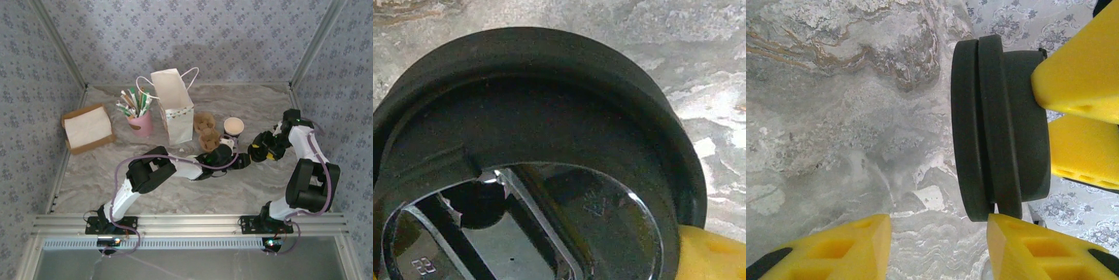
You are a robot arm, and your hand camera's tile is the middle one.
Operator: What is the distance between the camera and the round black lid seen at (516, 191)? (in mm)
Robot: 80
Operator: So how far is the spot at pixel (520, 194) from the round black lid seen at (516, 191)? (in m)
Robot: 0.001
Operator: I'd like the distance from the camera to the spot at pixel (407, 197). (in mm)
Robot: 78
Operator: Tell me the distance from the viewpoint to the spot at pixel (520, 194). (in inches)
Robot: 3.2
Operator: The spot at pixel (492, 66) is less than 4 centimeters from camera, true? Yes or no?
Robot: no
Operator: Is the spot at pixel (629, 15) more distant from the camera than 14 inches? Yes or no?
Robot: no
